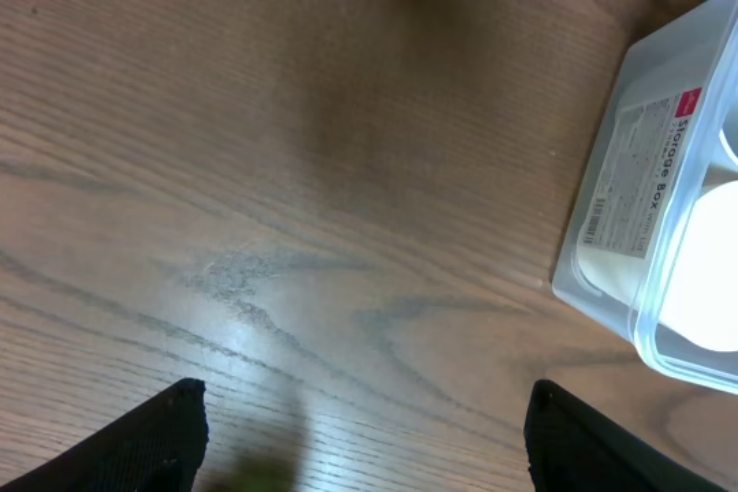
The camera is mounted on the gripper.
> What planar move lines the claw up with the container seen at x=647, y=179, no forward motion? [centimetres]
12.9 centimeters to the right, 1.2 centimeters up.
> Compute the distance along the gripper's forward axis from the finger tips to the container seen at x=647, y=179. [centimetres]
12.5 centimeters.
